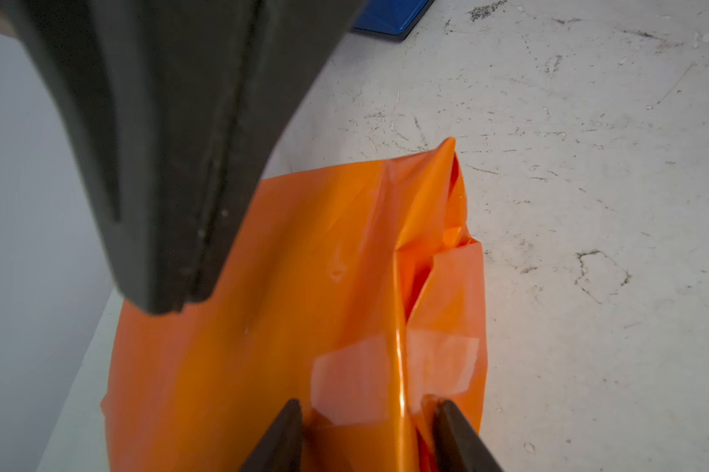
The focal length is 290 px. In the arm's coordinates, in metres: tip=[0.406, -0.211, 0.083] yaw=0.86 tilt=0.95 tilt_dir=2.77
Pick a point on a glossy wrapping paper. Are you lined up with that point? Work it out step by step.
Glossy wrapping paper: pixel (341, 318)
Going straight down, the gripper lands at: (372, 417)
Error right in the picture ≈ -0.007 m
Error up in the picture ≈ 0.030 m
Picture right, in the arm's axes = (cos(yaw), sin(yaw)) = (cos(0.86), sin(0.86)) = (0.652, 0.758)
Picture up, in the arm's axes = (-sin(yaw), cos(yaw)) = (-0.758, 0.652)
Move = error right × picture right + error up × picture up = -0.007 × (0.652, 0.758) + 0.030 × (-0.758, 0.652) = (-0.027, 0.014) m
Goal = tip + move = (0.406, -0.211) + (-0.027, 0.014) = (0.379, -0.197) m
Distance to move = √((-0.027)² + 0.014²) = 0.030 m
Lined up (within 0.02 m)? 0.030 ≥ 0.02, so no
